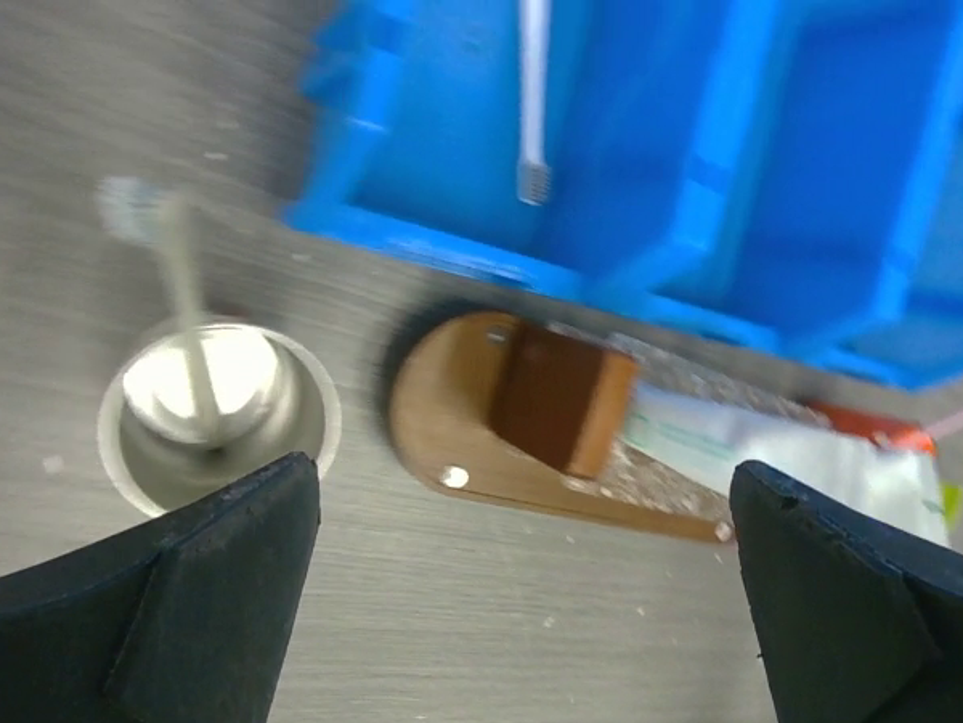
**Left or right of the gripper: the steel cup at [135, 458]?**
left

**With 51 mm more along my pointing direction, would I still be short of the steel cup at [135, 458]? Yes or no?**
yes

